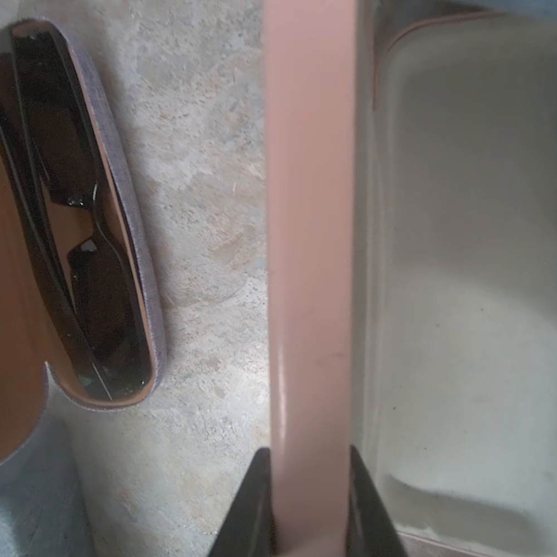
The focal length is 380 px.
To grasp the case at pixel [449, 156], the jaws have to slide right.
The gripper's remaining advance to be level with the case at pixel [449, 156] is 0.07 m.
